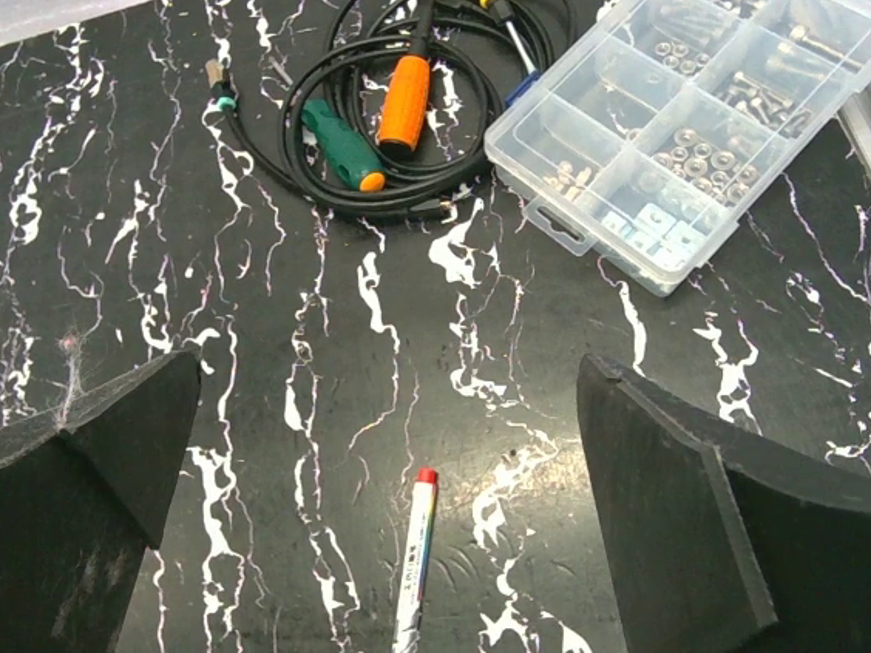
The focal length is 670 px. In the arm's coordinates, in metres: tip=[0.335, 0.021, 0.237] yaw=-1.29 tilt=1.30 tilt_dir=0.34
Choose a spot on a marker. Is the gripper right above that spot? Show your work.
Marker: pixel (414, 562)
Going straight down, the gripper lands at: (496, 494)
Offset right in the picture ≈ -0.042 m
Offset up in the picture ≈ -0.033 m
Picture right, in the arm's axes = (cos(yaw), sin(yaw)) = (cos(-1.29), sin(-1.29)) = (0.277, -0.961)
Picture up, in the arm's axes = (-sin(yaw), cos(yaw)) = (0.961, 0.277)
Move = offset right · picture right + offset up · picture up = -0.042 · (0.277, -0.961) + (-0.033) · (0.961, 0.277) = (-0.043, 0.031) m
Target = tip + move = (0.335, 0.021) + (-0.043, 0.031) = (0.292, 0.052) m
Distance to move = √((-0.043)² + 0.031²) = 0.053 m
Lined up (within 0.02 m)? 0.053 ≥ 0.02, so no
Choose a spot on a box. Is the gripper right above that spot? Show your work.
Box: pixel (697, 98)
Going straight down, the gripper lands at: (496, 494)
Offset right in the picture ≈ 0.128 m
Offset up in the picture ≈ 0.198 m
Picture right, in the arm's axes = (cos(yaw), sin(yaw)) = (cos(-1.29), sin(-1.29)) = (0.277, -0.961)
Picture up, in the arm's axes = (-sin(yaw), cos(yaw)) = (0.961, 0.277)
Move = offset right · picture right + offset up · picture up = 0.128 · (0.277, -0.961) + 0.198 · (0.961, 0.277) = (0.226, -0.068) m
Target = tip + move = (0.335, 0.021) + (0.226, -0.068) = (0.561, -0.047) m
Distance to move = √(0.226² + (-0.068)²) = 0.236 m
Lined up (within 0.02 m)? 0.236 ≥ 0.02, so no
